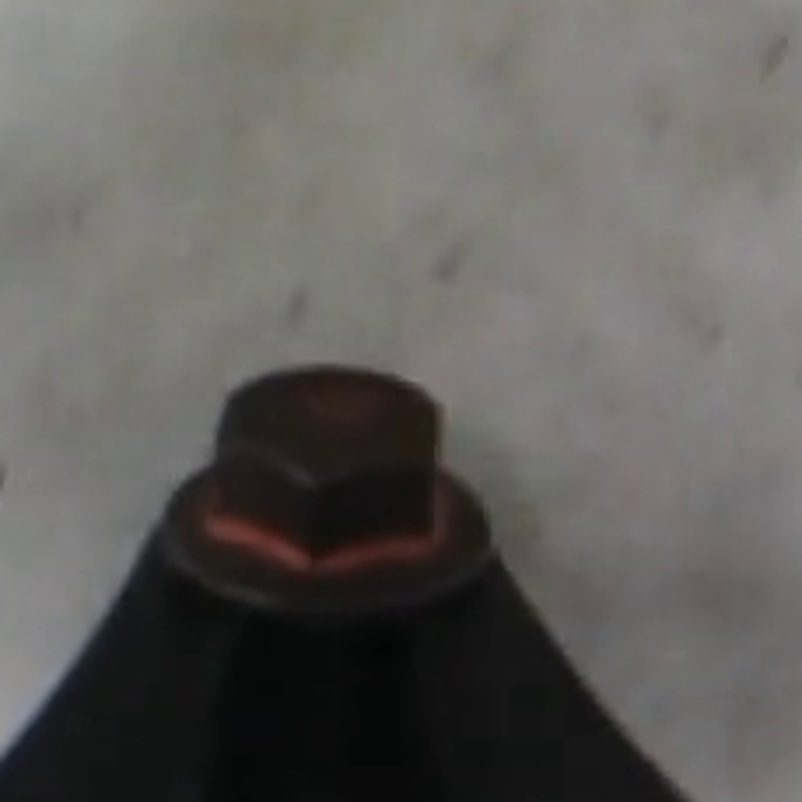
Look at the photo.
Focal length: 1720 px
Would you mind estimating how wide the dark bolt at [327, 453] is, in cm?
1.3 cm
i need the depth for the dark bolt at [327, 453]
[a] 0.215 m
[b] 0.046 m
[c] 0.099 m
[c]
